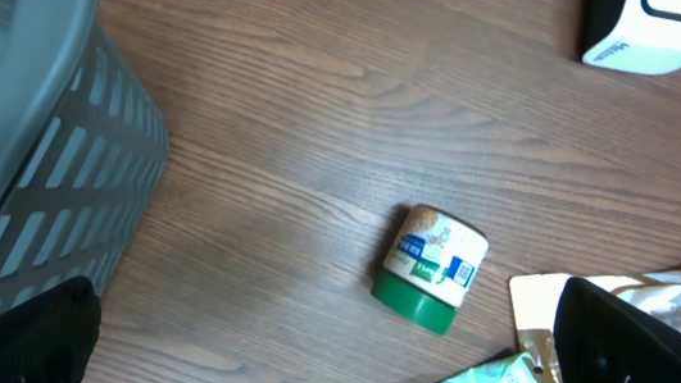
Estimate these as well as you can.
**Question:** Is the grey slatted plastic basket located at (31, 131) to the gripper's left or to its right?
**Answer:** To grasp the grey slatted plastic basket, the jaws have to slide left.

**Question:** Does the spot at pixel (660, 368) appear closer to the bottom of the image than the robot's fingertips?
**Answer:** Yes.

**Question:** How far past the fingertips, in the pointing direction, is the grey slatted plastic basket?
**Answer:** In the gripper's forward direction, the gap from the tips to the grey slatted plastic basket measures 0.9 in.

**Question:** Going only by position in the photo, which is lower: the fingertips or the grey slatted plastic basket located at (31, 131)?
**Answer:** The fingertips are lower in the photo.

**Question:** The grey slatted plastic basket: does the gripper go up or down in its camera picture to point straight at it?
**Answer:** To point right at the grey slatted plastic basket, the image-frame shift for the gripper is up.

